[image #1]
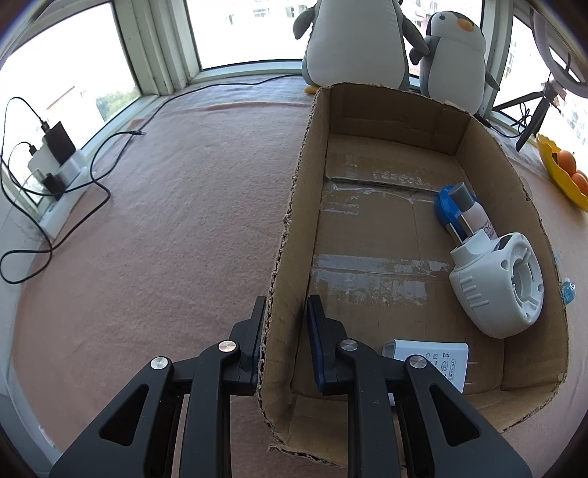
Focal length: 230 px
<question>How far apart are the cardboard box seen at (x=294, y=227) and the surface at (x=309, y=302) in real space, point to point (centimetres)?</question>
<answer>3.9 cm.</answer>
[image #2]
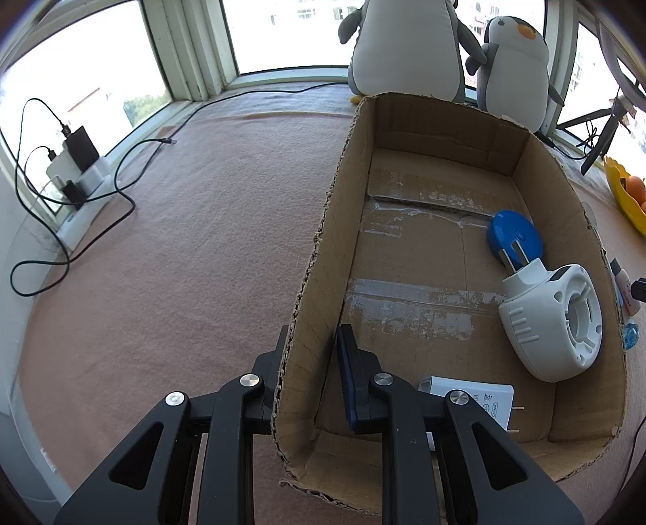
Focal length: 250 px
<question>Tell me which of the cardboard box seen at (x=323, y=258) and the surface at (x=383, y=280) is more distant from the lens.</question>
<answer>The surface at (x=383, y=280).</answer>
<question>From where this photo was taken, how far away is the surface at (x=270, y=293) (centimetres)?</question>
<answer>15.4 cm.</answer>
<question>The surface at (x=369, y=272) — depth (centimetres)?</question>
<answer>15.1 cm.</answer>
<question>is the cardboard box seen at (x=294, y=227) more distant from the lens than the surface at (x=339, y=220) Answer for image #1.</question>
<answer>No.</answer>
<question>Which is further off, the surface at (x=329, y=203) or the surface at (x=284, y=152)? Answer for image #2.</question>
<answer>The surface at (x=284, y=152).</answer>
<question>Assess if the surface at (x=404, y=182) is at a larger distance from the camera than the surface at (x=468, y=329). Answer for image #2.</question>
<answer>Yes.</answer>
